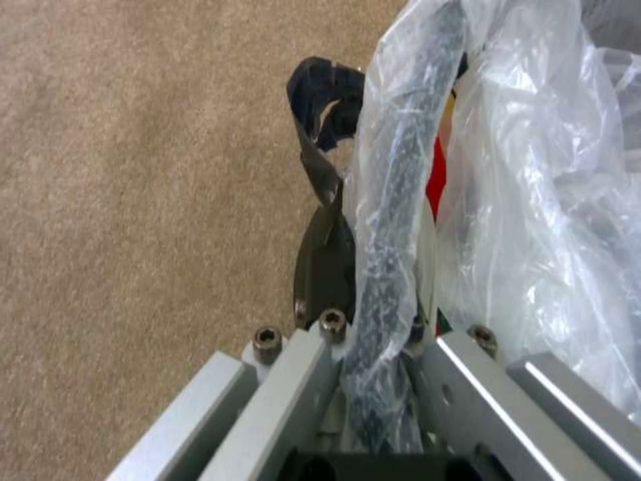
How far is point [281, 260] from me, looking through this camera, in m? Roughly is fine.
0.37 metres.
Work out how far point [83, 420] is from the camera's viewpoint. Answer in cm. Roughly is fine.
30 centimetres, roughly.
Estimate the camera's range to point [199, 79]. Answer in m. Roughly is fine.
Depth: 0.43 metres.
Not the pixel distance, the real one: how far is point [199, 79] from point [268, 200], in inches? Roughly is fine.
Around 6 inches, point to point.
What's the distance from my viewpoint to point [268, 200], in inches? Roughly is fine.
It's about 15 inches away.
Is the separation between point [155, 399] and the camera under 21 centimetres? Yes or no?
no
